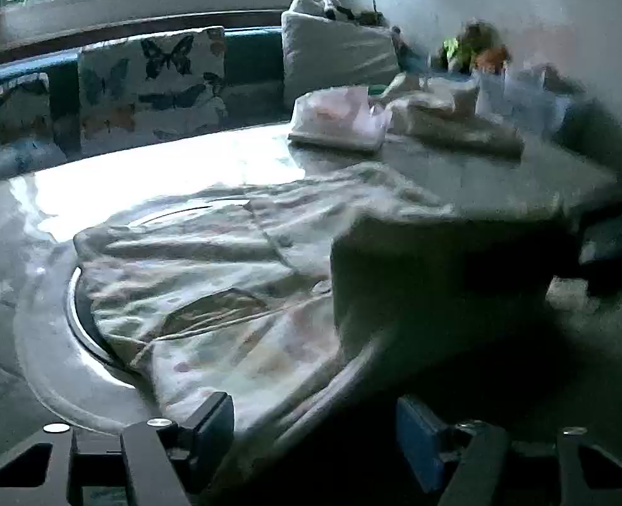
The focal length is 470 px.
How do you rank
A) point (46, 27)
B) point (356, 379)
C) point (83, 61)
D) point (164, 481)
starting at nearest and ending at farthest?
point (164, 481), point (356, 379), point (83, 61), point (46, 27)

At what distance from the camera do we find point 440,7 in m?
2.145

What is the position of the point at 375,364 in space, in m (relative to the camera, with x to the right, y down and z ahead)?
(0.027, 0.047, 0.195)

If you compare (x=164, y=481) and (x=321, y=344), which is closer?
(x=164, y=481)

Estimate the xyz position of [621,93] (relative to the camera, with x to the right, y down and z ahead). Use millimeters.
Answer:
(1196, -648, 1470)

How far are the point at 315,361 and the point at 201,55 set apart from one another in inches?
71.84

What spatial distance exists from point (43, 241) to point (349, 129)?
390mm

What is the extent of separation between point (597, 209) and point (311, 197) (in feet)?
0.984

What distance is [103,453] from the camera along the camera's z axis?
0.283ft

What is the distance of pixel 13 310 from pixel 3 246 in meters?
0.121

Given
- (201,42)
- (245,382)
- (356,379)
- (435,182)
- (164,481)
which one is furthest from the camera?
(201,42)

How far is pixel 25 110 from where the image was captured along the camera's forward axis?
58.77 inches

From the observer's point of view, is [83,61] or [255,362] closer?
[255,362]

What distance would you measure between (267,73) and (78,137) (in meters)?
0.882

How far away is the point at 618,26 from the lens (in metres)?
1.386

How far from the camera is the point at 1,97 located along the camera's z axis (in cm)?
142.5

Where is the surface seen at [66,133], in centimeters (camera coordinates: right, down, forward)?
(-95.8, -48.4, 164.1)

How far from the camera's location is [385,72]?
2.099 metres

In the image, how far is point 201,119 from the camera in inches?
71.79

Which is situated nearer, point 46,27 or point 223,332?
point 223,332

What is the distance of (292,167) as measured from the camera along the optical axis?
55.6 centimetres

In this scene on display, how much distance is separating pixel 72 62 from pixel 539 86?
1.809 metres

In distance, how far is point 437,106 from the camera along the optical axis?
0.678 meters
